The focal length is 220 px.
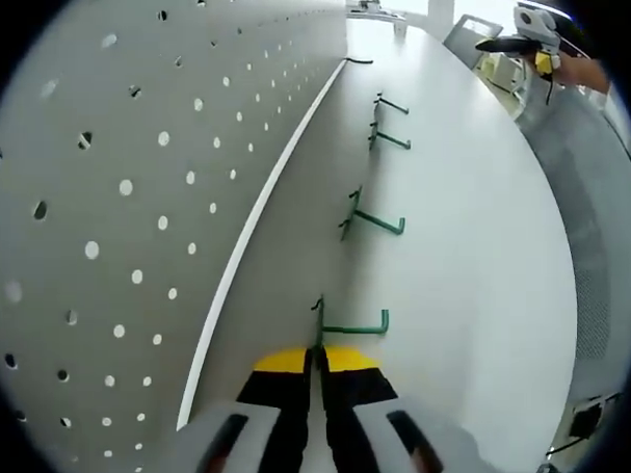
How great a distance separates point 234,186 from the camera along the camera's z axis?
0.430ft

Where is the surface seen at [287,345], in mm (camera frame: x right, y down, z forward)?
(-17, 67, 122)

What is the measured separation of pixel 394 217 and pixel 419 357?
0.332 feet

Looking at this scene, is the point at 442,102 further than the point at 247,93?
Yes

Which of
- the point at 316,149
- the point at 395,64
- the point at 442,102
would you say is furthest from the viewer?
the point at 395,64

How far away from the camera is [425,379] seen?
10.3 centimetres

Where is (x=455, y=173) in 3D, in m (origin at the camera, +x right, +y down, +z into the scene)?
(0.138, -0.064, 0.178)

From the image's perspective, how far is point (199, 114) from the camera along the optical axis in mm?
83

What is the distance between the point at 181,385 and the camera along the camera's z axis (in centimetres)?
9.5

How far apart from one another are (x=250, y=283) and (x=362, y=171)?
13.0 cm

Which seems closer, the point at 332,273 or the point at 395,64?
the point at 332,273

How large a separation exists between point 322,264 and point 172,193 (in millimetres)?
102

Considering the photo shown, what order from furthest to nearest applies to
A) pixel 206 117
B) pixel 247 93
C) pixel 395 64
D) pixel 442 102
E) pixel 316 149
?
pixel 395 64
pixel 442 102
pixel 316 149
pixel 247 93
pixel 206 117

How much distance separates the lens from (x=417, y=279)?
0.444 feet

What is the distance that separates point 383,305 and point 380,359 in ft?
0.11

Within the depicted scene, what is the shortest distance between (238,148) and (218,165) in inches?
0.86

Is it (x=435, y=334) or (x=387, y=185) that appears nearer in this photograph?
(x=435, y=334)

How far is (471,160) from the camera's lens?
0.19 m

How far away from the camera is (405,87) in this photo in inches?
10.77

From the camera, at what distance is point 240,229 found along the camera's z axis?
0.490ft

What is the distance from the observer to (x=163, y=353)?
8.3cm

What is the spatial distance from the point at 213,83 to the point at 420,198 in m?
0.17

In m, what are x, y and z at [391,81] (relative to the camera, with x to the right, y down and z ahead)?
(0.127, -0.261, 0.286)
